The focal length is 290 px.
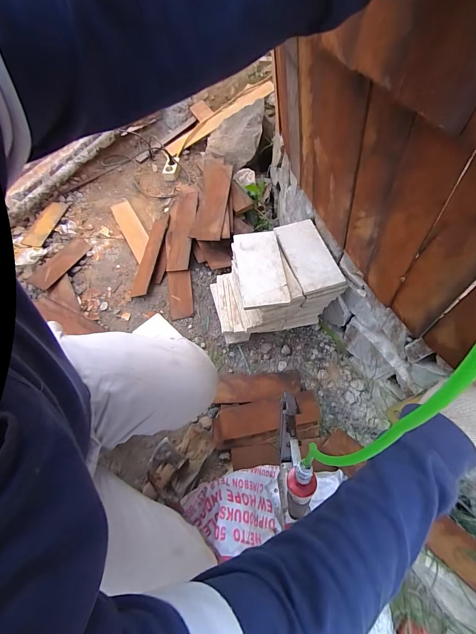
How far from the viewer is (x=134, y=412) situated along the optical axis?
0.447m

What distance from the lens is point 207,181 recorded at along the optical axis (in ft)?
3.441

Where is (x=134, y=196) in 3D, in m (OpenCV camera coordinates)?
(-0.440, -0.510, 1.228)

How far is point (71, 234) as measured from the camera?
3.718ft

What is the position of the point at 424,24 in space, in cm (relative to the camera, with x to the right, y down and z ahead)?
(14.9, -23.5, 23.2)

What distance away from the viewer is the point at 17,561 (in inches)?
6.21

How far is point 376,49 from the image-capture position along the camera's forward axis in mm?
278

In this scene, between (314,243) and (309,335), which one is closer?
(314,243)

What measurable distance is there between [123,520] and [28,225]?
122.5cm

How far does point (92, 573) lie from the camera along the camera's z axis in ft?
0.574

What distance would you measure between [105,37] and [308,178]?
570mm

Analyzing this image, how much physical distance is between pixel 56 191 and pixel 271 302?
1.178m

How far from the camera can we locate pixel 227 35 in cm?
19.6

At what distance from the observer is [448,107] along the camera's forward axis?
0.245 m

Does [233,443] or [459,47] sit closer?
[459,47]

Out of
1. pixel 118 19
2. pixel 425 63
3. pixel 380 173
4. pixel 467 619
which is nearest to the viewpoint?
pixel 118 19

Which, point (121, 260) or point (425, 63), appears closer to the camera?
point (425, 63)

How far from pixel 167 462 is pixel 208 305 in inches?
17.89

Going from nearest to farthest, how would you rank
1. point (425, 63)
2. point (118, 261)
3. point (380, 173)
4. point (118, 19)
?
point (118, 19), point (425, 63), point (380, 173), point (118, 261)

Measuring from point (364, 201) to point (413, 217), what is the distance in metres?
0.114

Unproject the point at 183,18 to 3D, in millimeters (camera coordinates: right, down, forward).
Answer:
(-35, -189, 183)

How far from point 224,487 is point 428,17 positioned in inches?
26.96

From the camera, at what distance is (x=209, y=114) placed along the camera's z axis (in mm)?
1413
